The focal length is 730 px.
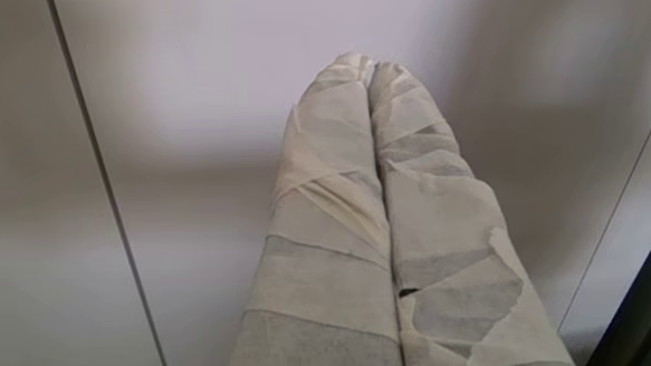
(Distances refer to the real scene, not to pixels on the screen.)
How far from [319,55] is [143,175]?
0.169 metres

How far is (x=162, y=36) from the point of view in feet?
1.511

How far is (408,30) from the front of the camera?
0.499 meters

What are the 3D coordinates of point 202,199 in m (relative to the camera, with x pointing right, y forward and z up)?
(-0.101, 0.594, -0.012)

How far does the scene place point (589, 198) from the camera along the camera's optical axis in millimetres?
703

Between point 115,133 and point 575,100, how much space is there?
1.182 ft

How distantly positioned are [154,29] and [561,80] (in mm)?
313

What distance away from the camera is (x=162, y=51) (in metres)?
0.470

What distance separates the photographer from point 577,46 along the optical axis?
54.4 cm

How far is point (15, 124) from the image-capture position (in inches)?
19.39

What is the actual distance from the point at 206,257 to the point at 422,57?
0.272 meters

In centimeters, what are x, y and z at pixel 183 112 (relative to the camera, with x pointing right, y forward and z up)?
(-10.2, 51.4, 5.1)

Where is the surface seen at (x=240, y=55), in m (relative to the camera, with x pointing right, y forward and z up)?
(-0.058, 0.486, 0.086)

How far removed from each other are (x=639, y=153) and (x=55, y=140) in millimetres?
496

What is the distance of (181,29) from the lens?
1.510ft

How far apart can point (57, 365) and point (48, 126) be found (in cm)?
35.4

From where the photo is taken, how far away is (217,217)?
61.6 centimetres

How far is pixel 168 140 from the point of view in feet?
1.750

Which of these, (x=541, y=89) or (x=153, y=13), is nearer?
(x=153, y=13)
